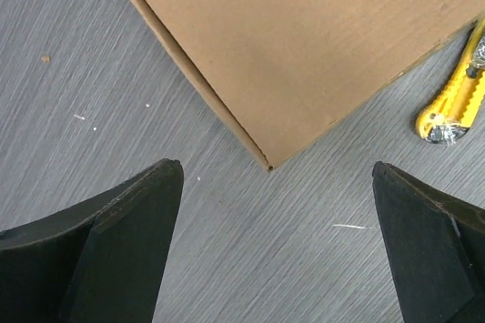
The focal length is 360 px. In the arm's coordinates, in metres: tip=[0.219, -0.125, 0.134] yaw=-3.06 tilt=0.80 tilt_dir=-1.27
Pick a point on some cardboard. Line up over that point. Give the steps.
Cardboard: at (290, 10)
Where the gripper would land: (299, 145)
Error right in the image ≈ -0.005 m
Error up in the image ≈ 0.075 m
Image right, in the arm's axes = (cos(yaw), sin(yaw)) = (cos(-3.06), sin(-3.06)) = (-0.997, -0.082)
Image up, in the arm's axes = (-sin(yaw), cos(yaw)) = (0.082, -0.997)
Move = error right × image right + error up × image up = -0.005 × (-0.997, -0.082) + 0.075 × (0.082, -0.997) = (0.011, -0.074) m
New position = tip + move = (0.219, -0.125) + (0.011, -0.074) = (0.230, -0.199) m
Distance to move = √(0.011² + (-0.074)²) = 0.075 m
Lined up already (within 0.02 m)? 0.075 ≥ 0.02, so no
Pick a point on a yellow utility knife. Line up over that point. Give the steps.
Yellow utility knife: at (446, 119)
Where the gripper would land: (299, 145)
Error right in the image ≈ 0.089 m
Error up in the image ≈ 0.011 m
Image right, in the arm's axes = (cos(yaw), sin(yaw)) = (cos(-3.06), sin(-3.06)) = (-0.997, -0.082)
Image up, in the arm's axes = (-sin(yaw), cos(yaw)) = (0.082, -0.997)
Move = error right × image right + error up × image up = 0.089 × (-0.997, -0.082) + 0.011 × (0.082, -0.997) = (-0.088, -0.018) m
New position = tip + move = (0.219, -0.125) + (-0.088, -0.018) = (0.131, -0.143) m
Distance to move = √((-0.088)² + (-0.018)²) = 0.090 m
Lined up already (within 0.02 m)? 0.090 ≥ 0.02, so no
